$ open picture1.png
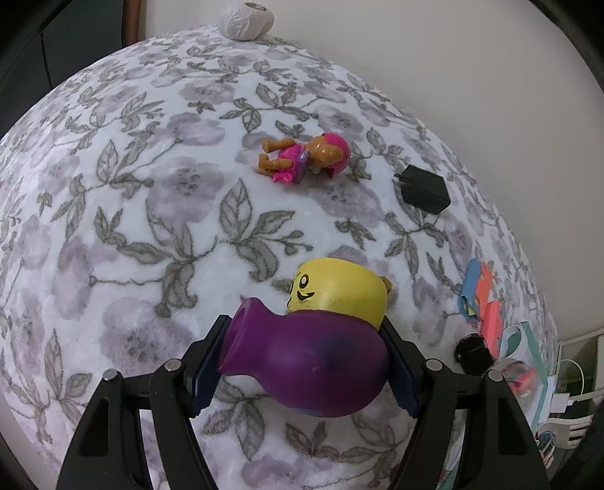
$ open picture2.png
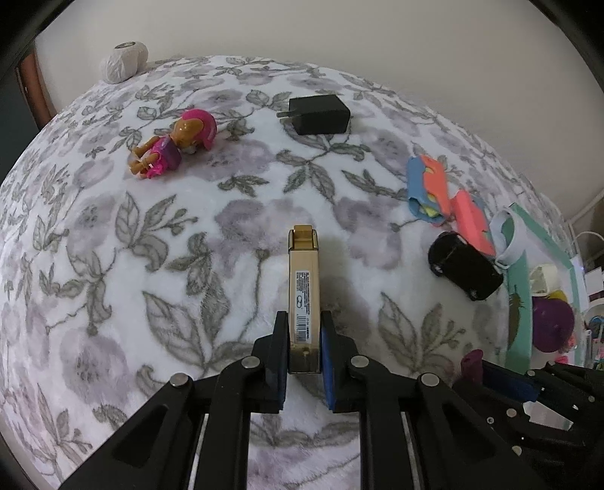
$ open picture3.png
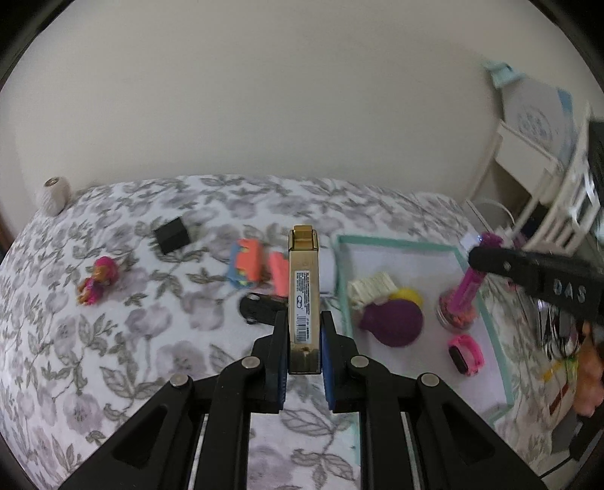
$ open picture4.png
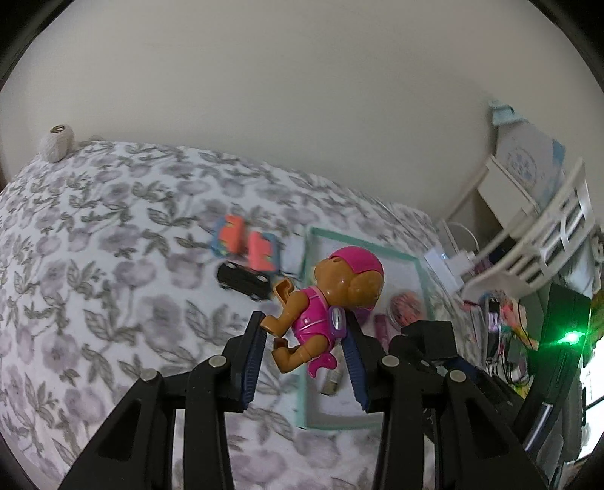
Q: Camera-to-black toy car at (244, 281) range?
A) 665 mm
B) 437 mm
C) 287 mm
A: C
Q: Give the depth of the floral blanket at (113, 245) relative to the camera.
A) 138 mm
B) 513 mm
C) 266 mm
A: C
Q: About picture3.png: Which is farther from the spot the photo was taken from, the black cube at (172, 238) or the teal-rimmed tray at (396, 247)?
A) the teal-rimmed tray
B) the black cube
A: A
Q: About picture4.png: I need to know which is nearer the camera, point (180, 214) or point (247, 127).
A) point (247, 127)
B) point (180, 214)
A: B
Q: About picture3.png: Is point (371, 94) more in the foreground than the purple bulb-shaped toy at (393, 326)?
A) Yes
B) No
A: B
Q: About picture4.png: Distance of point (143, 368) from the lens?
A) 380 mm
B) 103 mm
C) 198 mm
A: C
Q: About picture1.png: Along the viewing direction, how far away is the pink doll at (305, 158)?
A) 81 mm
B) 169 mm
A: B
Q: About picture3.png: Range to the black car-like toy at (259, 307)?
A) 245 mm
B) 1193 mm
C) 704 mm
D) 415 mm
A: A
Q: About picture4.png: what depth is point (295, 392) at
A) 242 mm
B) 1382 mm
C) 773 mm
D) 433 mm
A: A
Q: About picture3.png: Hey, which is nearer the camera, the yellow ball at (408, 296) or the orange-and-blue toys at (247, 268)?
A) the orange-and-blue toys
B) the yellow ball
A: B
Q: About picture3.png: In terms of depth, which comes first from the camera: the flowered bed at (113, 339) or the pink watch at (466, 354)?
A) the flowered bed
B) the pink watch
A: A
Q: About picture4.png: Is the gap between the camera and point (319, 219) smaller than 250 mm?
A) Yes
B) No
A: B
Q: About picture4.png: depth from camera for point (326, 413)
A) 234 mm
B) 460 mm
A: A
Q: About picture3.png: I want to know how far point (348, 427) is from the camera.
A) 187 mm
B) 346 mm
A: A
